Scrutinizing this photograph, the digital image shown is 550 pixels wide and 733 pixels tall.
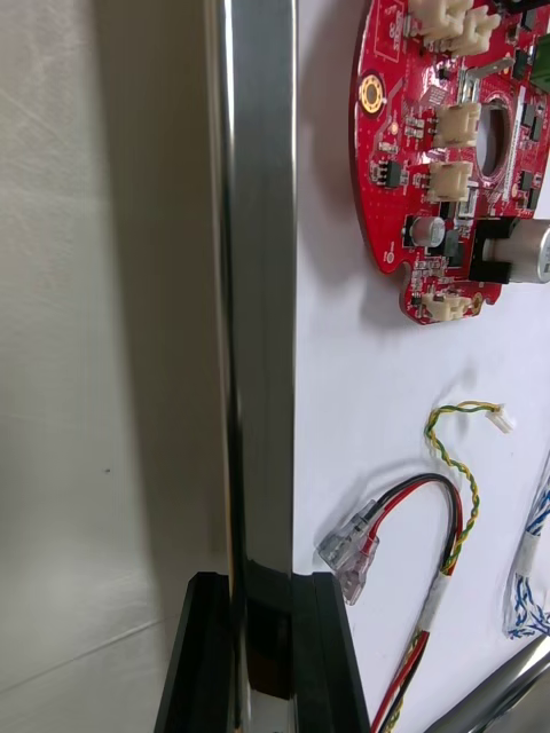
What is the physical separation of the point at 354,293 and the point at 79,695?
0.388 feet

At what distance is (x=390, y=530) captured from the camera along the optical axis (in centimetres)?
15.9

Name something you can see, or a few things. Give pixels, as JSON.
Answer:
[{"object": "metal tray", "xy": [257, 286]}, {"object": "round red circuit board", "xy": [448, 160]}]

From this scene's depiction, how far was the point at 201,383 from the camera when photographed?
100mm

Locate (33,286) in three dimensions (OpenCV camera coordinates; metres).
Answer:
(-0.040, -0.014, 0.077)

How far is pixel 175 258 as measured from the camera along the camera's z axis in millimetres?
89

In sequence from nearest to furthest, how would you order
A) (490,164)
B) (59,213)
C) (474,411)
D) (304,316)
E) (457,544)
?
(59,213) < (304,316) < (490,164) < (474,411) < (457,544)

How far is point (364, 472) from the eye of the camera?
14.2 cm

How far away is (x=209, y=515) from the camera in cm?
11.1

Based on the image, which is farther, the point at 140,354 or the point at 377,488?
the point at 377,488

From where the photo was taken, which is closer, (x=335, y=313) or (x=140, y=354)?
(x=140, y=354)

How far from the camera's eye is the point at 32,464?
85 mm

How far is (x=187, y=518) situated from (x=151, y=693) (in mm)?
51

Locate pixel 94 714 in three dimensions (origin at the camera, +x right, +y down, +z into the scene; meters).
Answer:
(-0.041, 0.084, 0.108)

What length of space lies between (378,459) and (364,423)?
0.054 feet

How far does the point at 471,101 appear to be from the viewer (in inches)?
4.49

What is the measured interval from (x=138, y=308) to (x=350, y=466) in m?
0.081

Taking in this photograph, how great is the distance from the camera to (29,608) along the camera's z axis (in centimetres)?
9.2
